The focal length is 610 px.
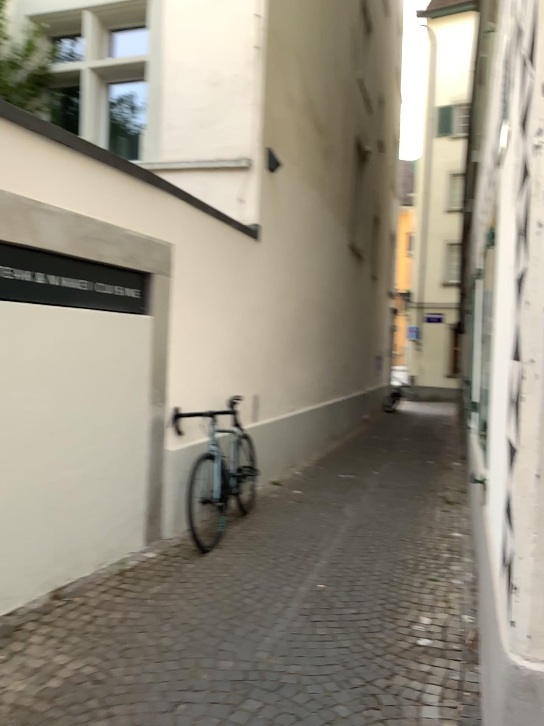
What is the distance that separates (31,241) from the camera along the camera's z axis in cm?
317

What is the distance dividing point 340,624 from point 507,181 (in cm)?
234

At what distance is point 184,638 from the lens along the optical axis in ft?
9.77

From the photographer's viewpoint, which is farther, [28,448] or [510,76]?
[28,448]

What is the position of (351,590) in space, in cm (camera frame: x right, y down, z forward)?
(47, 137, 366)

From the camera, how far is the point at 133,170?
3.90m

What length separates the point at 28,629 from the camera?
2.93 meters

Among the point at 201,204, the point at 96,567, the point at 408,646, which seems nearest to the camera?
the point at 408,646

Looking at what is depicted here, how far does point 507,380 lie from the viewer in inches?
73.0

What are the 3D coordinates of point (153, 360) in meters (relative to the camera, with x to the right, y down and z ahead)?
(-0.84, 0.00, 4.26)

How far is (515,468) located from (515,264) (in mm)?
645

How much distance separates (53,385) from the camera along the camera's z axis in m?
3.36

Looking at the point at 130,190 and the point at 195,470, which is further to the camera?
the point at 195,470

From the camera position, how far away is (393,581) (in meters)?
3.79

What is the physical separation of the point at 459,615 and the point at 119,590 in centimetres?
187

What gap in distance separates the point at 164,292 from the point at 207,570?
1.89 m

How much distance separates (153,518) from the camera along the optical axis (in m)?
4.34

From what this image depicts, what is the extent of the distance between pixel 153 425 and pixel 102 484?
24.9 inches

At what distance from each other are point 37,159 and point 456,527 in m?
3.96

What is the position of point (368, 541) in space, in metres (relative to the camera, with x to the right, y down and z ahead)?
(0.71, 1.35, 4.56)

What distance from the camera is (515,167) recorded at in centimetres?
190

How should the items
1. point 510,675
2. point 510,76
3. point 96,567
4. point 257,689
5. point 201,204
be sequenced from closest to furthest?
point 510,675, point 510,76, point 257,689, point 96,567, point 201,204

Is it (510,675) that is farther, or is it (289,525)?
(289,525)
